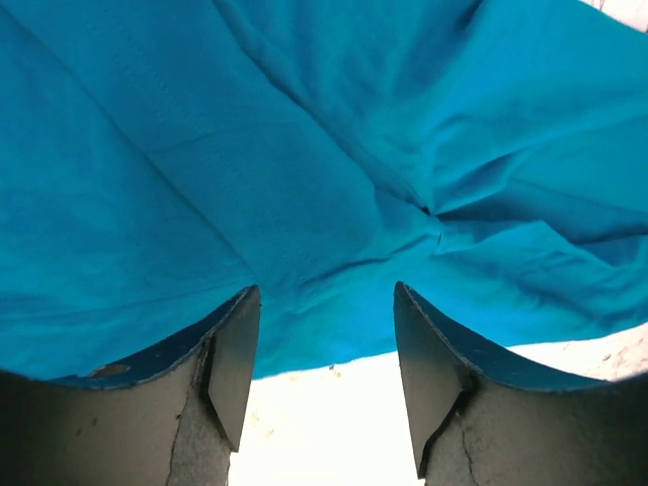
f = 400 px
Could you estimate how far the teal cloth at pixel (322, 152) is from the fingertips of the gripper in m? Just the number.
Answer:
0.060
